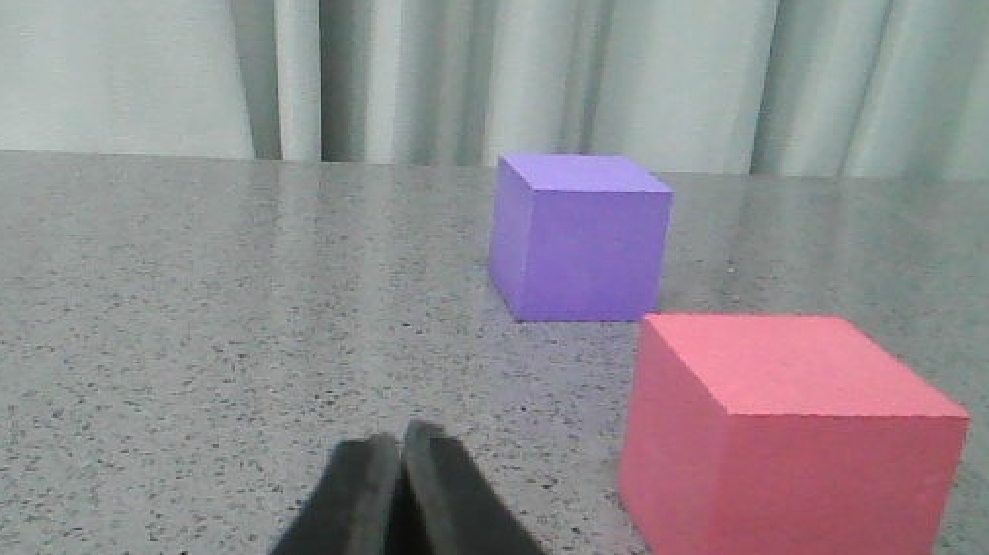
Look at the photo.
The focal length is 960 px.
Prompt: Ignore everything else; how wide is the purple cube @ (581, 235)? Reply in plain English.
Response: My estimate is 8.1 cm.

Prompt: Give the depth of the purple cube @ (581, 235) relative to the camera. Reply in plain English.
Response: 40.1 cm, roughly.

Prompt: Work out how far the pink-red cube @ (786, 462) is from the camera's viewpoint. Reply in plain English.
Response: It's about 22.6 cm away.

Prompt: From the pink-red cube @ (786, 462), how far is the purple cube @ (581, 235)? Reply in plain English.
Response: approx 18.5 cm

